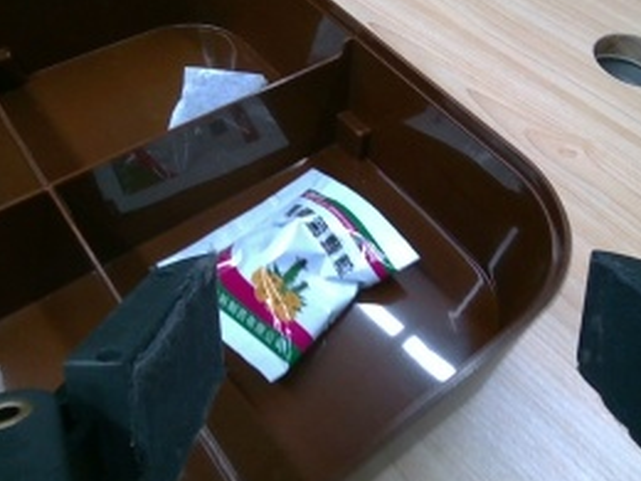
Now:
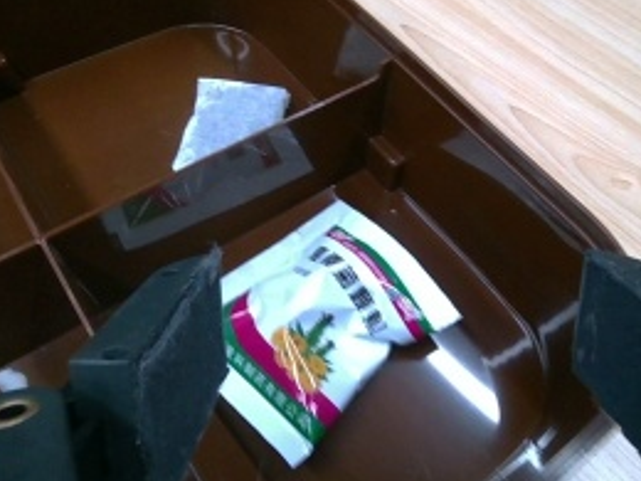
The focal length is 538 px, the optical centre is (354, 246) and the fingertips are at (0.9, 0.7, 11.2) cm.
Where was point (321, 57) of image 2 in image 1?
[296, 49]
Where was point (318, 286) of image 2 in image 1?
[292, 234]
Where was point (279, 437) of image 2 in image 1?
[259, 358]
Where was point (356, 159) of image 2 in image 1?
[326, 134]
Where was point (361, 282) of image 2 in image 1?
[330, 230]
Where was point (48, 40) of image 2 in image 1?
[49, 37]
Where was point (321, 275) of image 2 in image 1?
[295, 224]
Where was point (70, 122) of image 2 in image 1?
[69, 108]
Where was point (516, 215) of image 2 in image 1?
[474, 178]
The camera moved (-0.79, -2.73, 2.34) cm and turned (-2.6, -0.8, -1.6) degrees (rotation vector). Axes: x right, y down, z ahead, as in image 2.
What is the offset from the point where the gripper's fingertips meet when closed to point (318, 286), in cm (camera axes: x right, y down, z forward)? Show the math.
Match in image 1: (292, 234)
Lens distortion: small
Without the rotation = (292, 234) rotated by (2.6, 0.8, 1.6) degrees = (300, 208)
Disparity in y = 208 - 286 = -78 px
Pixels from centre = 208 - 246 = -38 px
Depth = (focal length · move down - pixels from centre · move ahead) / disparity = (538 · (-2.73) - (-38) · 2.34) / (-78) = (-1468.74 - (-88.92)) / (-78) = -1379.82 / (-78) = 17.7 cm
Right of the camera = (x - centre x) · depth / focal length = (318 - 354) · 17.7 / 538 = -1.2 cm
Down from the camera = (y - centre y) · depth / focal length = (286 - 246) · 17.7 / 538 = 1.3 cm
From the fingertips = (right, down, depth) - fingertips = (-1.2, 1.3, 17.7) - (0.9, 0.7, 11.2) = (-2.1, 0.6, 6.5) cm
Between the fingers? no
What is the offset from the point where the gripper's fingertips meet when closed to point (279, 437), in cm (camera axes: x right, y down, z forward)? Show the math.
Match in image 1: (259, 358)
Lens distortion: small
Without the rotation = (259, 358) rotated by (2.6, 0.8, 1.6) degrees = (265, 330)
Disparity in y = 330 - 437 = -107 px
Pixels from centre = 330 - 246 = 84 px
Depth = (focal length · move down - pixels from centre · move ahead) / disparity = (538 · (-2.73) - 84 · 2.34) / (-107) = (-1468.74 - 196.56) / (-107) = -1665.3 / (-107) = 15.6 cm
Right of the camera = (x - centre x) · depth / focal length = (279 - 354) · 15.6 / 538 = -2.2 cm
Down from the camera = (y - centre y) · depth / focal length = (437 - 246) · 15.6 / 538 = 5.5 cm
From the fingertips = (right, down, depth) - fingertips = (-2.2, 5.5, 15.6) - (0.9, 0.7, 11.2) = (-3.1, 4.8, 4.4) cm
Between the fingers? no
